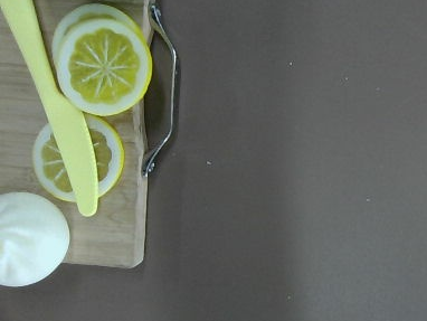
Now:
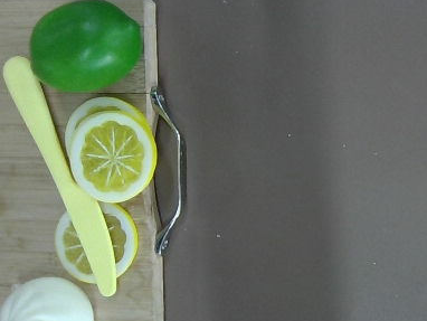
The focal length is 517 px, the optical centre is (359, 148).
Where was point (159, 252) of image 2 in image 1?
[145, 174]
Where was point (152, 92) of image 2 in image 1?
[150, 5]
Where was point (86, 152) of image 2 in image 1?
[75, 60]
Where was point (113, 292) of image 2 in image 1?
[93, 212]
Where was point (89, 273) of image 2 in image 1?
[69, 191]
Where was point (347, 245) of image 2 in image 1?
[341, 181]
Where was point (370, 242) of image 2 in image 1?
[365, 179]
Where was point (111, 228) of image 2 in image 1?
[96, 144]
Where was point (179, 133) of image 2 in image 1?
[175, 51]
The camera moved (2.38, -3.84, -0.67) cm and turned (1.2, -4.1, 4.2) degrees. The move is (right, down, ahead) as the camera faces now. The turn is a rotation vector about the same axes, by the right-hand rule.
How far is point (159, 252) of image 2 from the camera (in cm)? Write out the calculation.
Match in image 1: (145, 174)
Lens distortion: small
With the camera's turn undone = (145, 174) rotated by (-1.2, 4.1, -4.2) degrees = (190, 198)
Parallax in y = 198 − 252 = -54 px
Pixels from centre = 198 − 148 = 50 px
Depth = (focal length × move down − pixels from centre × move ahead) ÷ parallax = (517 × (-3.84) − 50 × (-0.67)) ÷ (-54) = (-1985.28 − (-33.5)) ÷ (-54) = -1951.78 ÷ (-54) = 36.1 cm
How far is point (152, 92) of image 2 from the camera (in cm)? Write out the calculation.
Match in image 1: (150, 5)
Lens distortion: small
With the camera's turn undone = (150, 5) rotated by (-1.2, 4.1, -4.2) degrees = (184, 34)
Parallax in y = 34 − 92 = -58 px
Pixels from centre = 34 − 148 = -114 px
Depth = (focal length × move down − pixels from centre × move ahead) ÷ parallax = (517 × (-3.84) − (-114) × (-0.67)) ÷ (-58) = (-1985.28 − 76.38) ÷ (-58) = -2061.66 ÷ (-58) = 35.5 cm
